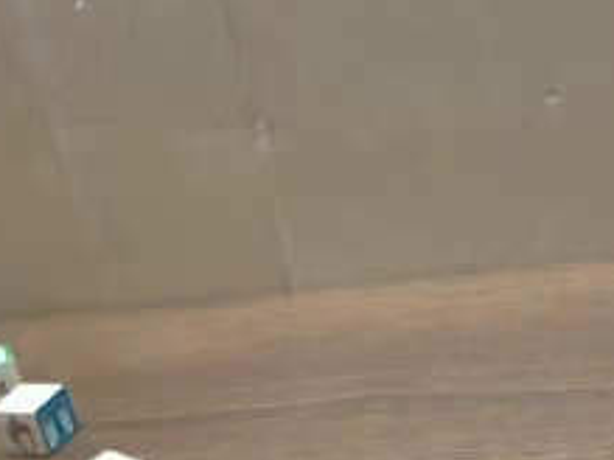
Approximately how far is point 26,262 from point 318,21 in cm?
29.3

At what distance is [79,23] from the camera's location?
61.6 cm

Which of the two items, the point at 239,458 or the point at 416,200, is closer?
the point at 239,458

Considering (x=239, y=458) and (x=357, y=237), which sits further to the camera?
(x=357, y=237)

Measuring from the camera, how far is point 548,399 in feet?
1.509

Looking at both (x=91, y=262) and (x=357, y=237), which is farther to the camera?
(x=91, y=262)

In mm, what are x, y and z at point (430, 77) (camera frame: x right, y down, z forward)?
(79, -96, 585)

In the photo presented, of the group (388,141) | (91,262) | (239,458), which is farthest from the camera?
(91,262)

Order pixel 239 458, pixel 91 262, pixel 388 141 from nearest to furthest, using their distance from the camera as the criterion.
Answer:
1. pixel 239 458
2. pixel 388 141
3. pixel 91 262

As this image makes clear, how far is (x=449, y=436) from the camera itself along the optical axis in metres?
0.447

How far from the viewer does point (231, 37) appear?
1.969ft

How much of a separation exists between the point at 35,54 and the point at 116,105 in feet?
0.207

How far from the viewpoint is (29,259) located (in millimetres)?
698

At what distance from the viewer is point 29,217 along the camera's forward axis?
0.683 m

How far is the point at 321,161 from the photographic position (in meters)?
0.621

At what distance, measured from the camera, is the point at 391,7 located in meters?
0.573

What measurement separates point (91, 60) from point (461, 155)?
0.835 feet

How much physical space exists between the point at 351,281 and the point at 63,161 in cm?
22.3

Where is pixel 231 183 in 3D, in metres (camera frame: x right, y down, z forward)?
(-0.052, -0.031, 0.640)

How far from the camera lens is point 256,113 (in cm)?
61.6

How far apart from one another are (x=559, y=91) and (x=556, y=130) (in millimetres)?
25

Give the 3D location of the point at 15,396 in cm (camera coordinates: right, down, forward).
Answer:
(-16.6, 9.6, 51.7)

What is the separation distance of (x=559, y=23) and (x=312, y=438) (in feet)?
0.954
